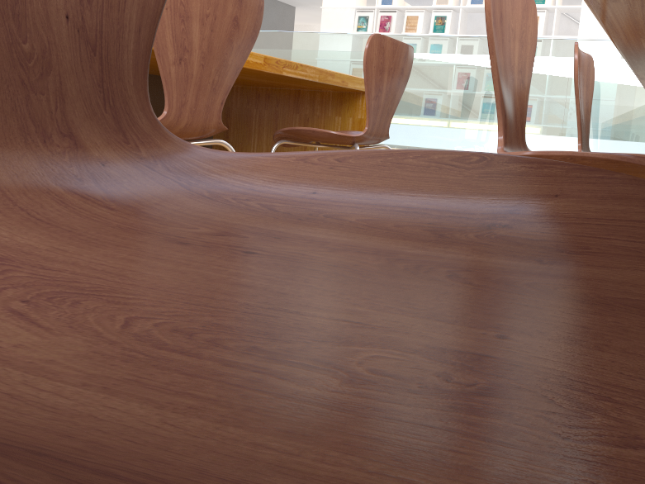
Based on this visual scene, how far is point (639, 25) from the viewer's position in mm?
858

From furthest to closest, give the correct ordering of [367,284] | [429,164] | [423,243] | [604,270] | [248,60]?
[248,60]
[429,164]
[423,243]
[604,270]
[367,284]

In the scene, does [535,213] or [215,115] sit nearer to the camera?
[535,213]

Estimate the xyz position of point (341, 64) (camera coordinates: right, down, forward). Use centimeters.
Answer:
(8, -74, 303)

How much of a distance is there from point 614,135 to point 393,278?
2.70 m

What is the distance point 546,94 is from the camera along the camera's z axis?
2748mm

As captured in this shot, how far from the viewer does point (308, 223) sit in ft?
1.04

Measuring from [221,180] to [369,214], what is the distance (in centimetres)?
8

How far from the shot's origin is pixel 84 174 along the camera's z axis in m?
0.30

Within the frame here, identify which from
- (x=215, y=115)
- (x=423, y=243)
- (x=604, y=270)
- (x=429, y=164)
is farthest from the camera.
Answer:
(x=215, y=115)

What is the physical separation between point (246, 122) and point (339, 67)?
1.52 feet

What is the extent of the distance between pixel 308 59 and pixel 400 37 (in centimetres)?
41

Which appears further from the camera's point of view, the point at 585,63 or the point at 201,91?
the point at 585,63

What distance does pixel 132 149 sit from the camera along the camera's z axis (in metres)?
0.34

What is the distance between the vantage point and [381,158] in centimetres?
40

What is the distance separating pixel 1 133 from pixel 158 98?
2.67m

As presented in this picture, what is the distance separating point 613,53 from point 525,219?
8.53ft

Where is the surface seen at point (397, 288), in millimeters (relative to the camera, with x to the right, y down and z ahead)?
(21, 13, 208)

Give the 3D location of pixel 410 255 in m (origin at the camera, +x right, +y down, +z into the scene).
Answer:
(0.03, 0.00, 0.26)

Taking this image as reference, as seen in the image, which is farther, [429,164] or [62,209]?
[429,164]

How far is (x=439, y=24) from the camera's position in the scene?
8.74 metres

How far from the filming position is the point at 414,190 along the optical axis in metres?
0.37

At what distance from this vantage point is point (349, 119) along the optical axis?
2912 mm
